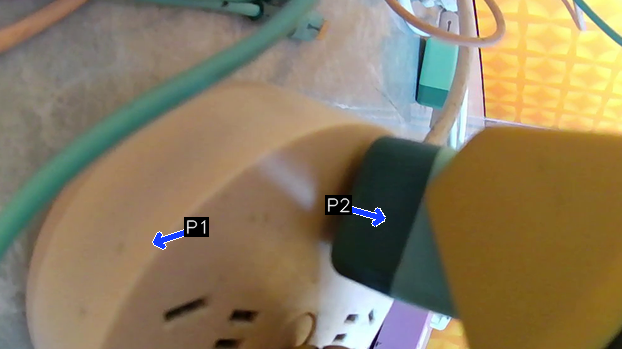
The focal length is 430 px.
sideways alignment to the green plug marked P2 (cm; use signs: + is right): 1.8
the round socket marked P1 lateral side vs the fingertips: left
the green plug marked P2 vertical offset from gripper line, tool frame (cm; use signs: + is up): 4.2
